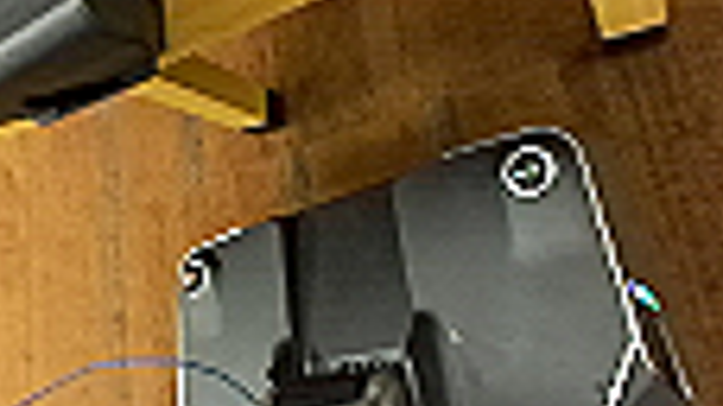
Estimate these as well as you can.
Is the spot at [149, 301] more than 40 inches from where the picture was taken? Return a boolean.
True
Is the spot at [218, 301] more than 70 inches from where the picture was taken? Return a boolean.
False
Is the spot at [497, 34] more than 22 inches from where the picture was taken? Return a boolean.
True
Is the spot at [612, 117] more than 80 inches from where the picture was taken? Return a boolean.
False
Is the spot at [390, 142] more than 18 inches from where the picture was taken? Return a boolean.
True
